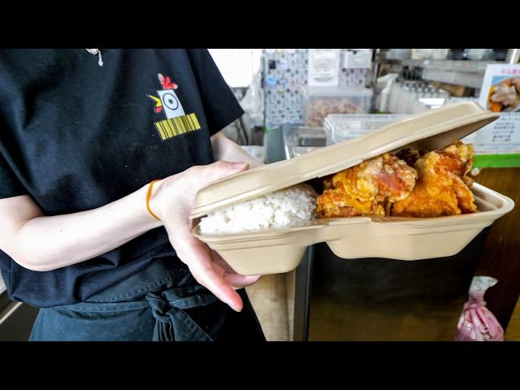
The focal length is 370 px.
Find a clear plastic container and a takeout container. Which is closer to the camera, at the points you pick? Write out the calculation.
Clear plastic container: pixel (355, 125), depth ≈ 62.8 cm
Takeout container: pixel (354, 229), depth ≈ 28.6 cm
Depths: 28.6 < 62.8
Answer: takeout container
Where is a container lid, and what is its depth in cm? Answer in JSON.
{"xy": [347, 155], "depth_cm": 26.3}
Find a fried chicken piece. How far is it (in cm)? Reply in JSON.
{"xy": [366, 188], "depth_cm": 28.6}
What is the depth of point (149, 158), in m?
0.357
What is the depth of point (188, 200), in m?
0.293
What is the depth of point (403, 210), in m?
0.297
